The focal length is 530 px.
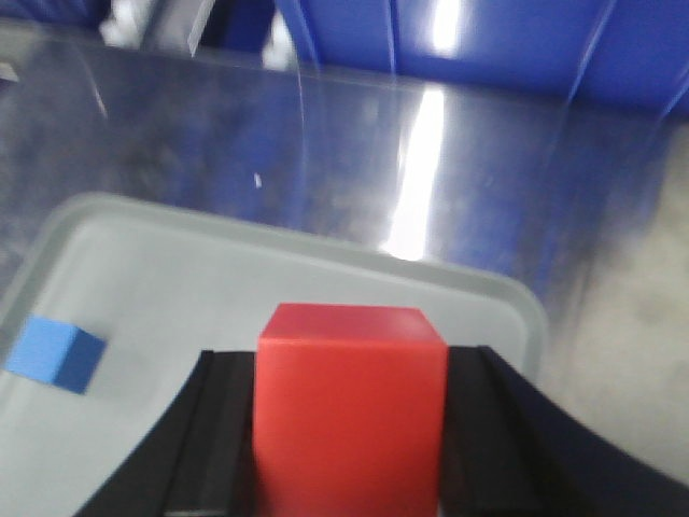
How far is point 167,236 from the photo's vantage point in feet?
1.22

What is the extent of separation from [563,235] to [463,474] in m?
0.29

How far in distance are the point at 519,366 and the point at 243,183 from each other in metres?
0.22

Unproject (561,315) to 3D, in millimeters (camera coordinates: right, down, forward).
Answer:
(129, 44, 321)

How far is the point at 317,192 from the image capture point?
37.9cm

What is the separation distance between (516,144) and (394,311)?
0.953 feet

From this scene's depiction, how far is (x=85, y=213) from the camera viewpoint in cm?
39.5

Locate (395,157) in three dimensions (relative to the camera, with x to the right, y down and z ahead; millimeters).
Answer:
(35, -61, 385)

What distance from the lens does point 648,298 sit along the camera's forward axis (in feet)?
1.04

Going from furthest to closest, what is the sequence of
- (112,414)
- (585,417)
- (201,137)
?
(201,137)
(112,414)
(585,417)

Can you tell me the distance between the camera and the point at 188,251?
0.36m

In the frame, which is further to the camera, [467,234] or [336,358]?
[467,234]

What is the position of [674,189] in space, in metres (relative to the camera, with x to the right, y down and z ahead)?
(0.212, -0.034, 0.348)

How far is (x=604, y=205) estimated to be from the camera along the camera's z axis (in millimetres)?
348

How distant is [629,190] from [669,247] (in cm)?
4.5

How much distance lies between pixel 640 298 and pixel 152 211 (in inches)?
12.75

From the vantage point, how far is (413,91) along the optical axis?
40.7cm

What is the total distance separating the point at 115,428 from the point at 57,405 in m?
0.04

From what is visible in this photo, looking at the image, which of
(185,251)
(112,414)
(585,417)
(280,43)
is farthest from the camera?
(280,43)

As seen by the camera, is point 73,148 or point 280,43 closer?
point 73,148

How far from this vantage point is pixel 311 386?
92 millimetres

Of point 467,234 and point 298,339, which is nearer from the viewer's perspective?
point 298,339

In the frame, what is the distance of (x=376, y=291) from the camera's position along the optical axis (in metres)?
0.34
